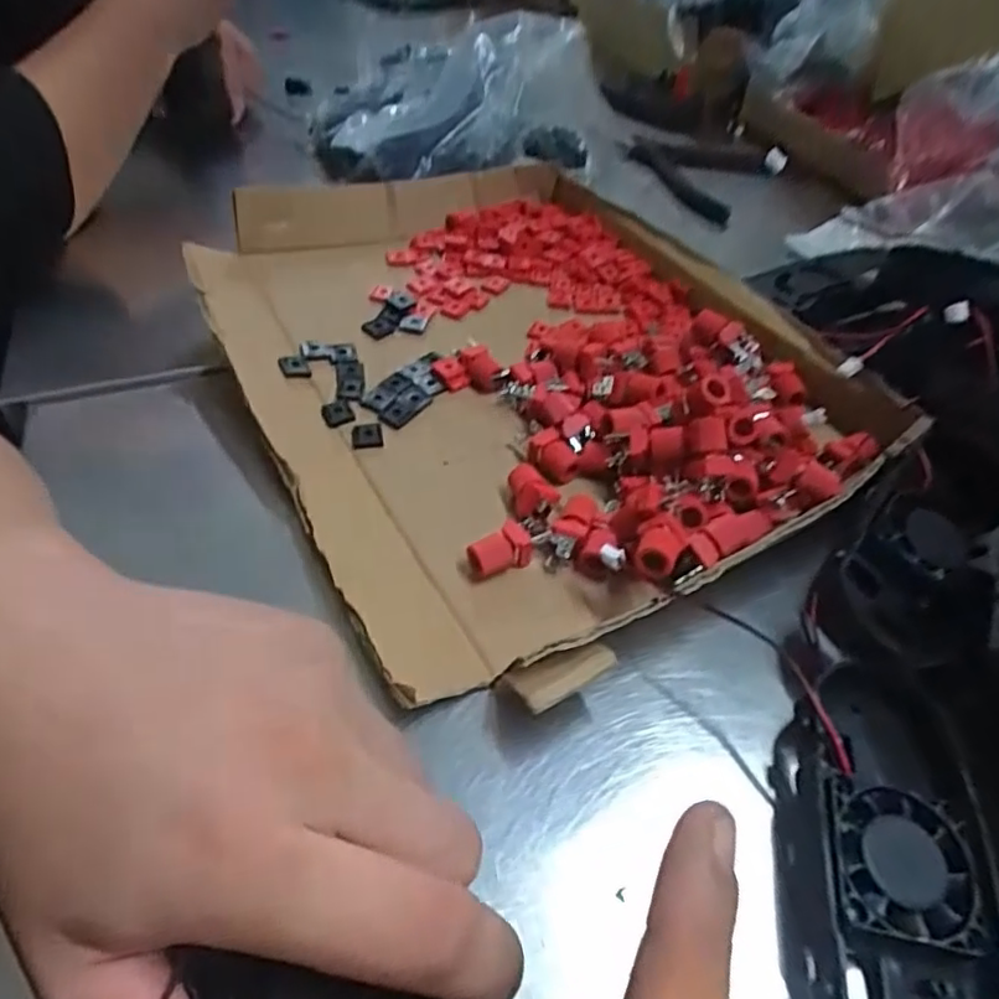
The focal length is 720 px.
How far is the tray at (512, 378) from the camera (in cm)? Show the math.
Edges: (238, 189), (583, 685)
Real size ~ 31.3 cm
Size in pixels = sqrt((583 - 238)**2 + (685 - 189)**2) = 604 px
Distance = focal length * real size / size in pixels = 720 * 31.3 / 604 = 37.3 cm
